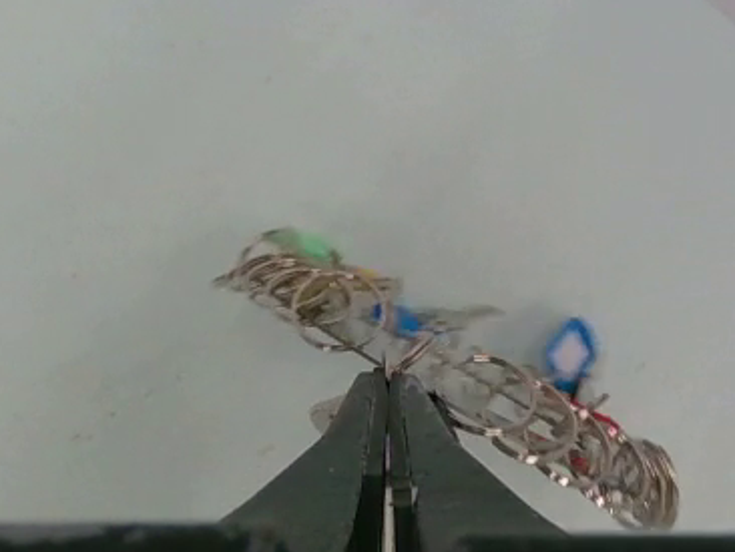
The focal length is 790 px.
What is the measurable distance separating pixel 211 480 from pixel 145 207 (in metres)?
0.12

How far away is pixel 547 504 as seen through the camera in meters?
0.36

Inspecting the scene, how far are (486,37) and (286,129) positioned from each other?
0.423 feet

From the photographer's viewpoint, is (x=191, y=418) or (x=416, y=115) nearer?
(x=191, y=418)

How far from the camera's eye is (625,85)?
1.468 feet

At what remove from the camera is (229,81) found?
381 millimetres

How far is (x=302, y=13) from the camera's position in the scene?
0.40 meters

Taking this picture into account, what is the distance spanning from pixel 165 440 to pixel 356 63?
207mm

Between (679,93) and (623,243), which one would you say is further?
(679,93)

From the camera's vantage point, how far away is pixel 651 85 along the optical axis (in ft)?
1.49

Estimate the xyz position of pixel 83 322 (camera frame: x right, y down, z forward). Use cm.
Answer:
(-11.9, 2.0, 33.4)

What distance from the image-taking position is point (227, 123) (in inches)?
14.79

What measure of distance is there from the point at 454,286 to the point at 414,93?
10.3cm

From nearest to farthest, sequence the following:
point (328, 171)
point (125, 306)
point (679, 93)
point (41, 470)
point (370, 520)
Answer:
point (370, 520), point (41, 470), point (125, 306), point (328, 171), point (679, 93)

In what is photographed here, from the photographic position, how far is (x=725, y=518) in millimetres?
391

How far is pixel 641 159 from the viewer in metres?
0.44

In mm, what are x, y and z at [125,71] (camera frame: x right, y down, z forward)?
(-111, -94, 368)

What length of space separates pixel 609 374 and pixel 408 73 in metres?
0.19

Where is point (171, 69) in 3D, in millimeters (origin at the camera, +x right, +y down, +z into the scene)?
(-92, -97, 375)

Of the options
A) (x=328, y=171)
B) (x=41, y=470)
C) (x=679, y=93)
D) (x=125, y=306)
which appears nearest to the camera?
(x=41, y=470)

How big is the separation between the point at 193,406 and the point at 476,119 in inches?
8.10

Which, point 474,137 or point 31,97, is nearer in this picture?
point 31,97

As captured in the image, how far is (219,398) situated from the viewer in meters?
0.34
